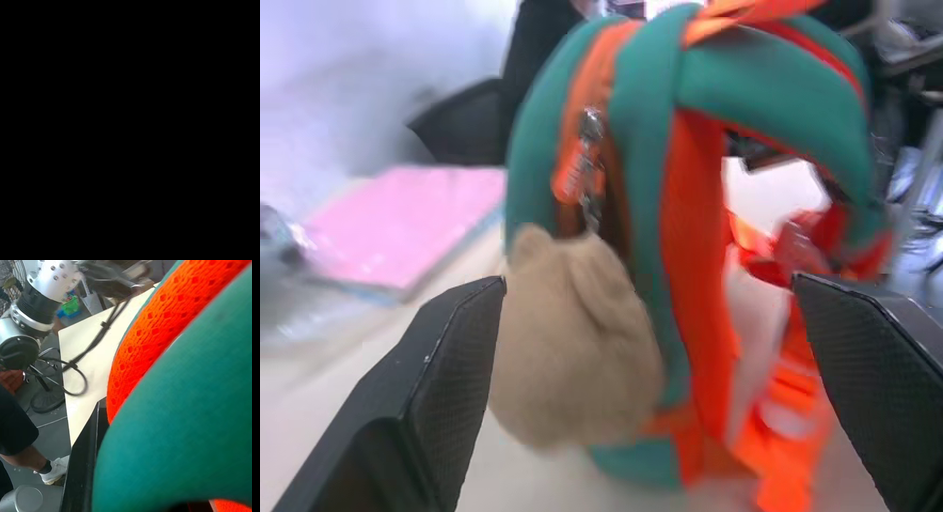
more remote of the point at (12, 344) and the point at (214, 426):
point at (12, 344)
the point at (30, 463) distance to camera (cm):
85
the point at (12, 344) to the point at (214, 426) straight line (cm):
30
the point at (153, 386) depth value (cm):
5
range the point at (113, 493) to the point at (153, 386) (cm):
3
the point at (113, 493) depth from viewpoint (cm):
5
the point at (237, 490) camera distance (cm):
5
